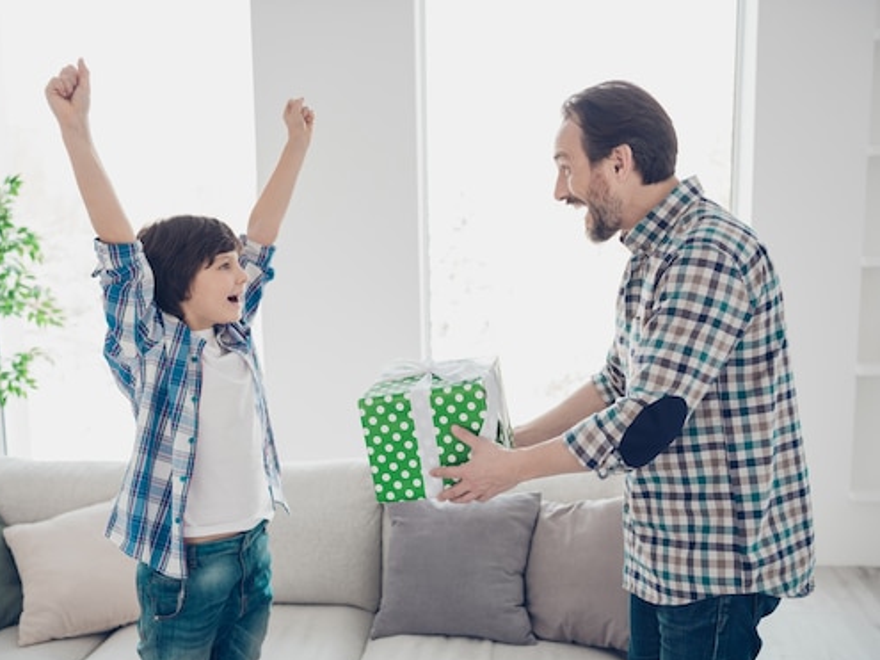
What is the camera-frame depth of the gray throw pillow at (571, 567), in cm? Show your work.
Edges: (575, 502), (585, 647)
Physical size across the line of sight ≈ 34.9 cm
Size in the image = √((585 − 575)² + (647 − 502)²) = 145 px
Focal length ≈ 880 px
Depth = focal length × physical size / size in the image = 880 × 34.9 / 145 = 211.8 cm
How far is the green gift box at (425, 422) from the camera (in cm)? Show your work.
Edges: (362, 430), (511, 430)
Physical size across the line of sight ≈ 26.4 cm
Size in the image = 511 − 362 = 149 px
Depth = focal length × physical size / size in the image = 880 × 26.4 / 149 = 155.9 cm
